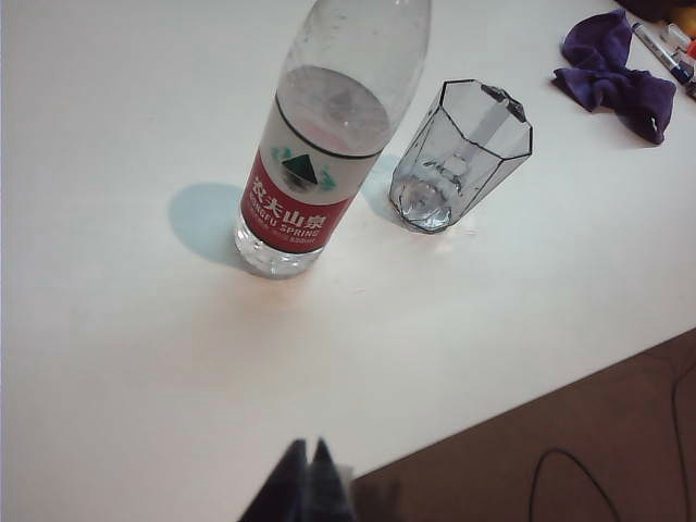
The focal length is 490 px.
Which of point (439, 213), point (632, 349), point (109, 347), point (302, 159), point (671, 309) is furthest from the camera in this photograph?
point (671, 309)

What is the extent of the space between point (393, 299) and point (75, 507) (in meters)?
0.228

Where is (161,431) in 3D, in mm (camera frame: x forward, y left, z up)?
(265, 104, -90)

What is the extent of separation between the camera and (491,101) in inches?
15.12

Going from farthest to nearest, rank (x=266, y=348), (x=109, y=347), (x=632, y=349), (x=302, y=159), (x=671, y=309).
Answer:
(x=671, y=309) → (x=632, y=349) → (x=266, y=348) → (x=109, y=347) → (x=302, y=159)

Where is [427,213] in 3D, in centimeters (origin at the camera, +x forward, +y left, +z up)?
(39.6, -5.7, 3.9)

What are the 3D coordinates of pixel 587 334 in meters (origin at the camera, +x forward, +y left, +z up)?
(0.432, -0.201, -0.063)

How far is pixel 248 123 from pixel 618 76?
1.709 feet

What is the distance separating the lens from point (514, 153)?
36.9 centimetres

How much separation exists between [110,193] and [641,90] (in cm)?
65.0

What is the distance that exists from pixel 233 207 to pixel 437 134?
6.14 inches

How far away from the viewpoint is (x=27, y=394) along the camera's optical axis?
9.86 inches

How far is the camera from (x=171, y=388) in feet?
0.912

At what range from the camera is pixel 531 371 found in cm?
38.5

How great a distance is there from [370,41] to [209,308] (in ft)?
0.614

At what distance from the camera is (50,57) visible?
0.367m

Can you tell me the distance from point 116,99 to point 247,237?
6.37 inches

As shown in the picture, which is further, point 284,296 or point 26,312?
point 284,296

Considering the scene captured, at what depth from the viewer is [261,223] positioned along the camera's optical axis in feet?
0.970

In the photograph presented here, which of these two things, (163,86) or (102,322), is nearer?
(102,322)

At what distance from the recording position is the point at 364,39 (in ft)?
0.684

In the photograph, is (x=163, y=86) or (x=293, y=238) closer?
(x=293, y=238)

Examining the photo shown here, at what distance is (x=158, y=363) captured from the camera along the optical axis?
28.2 centimetres
